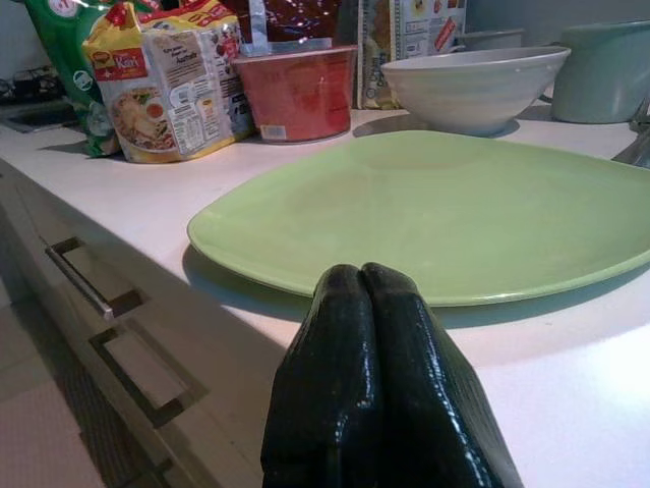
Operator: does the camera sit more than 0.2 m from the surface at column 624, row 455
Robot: no
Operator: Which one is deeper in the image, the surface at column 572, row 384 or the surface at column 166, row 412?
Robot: surface at column 166, row 412
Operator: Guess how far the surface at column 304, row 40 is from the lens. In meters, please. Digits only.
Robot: 0.482
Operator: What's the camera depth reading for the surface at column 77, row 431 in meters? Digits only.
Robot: 0.998
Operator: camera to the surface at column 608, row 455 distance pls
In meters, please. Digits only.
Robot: 0.096
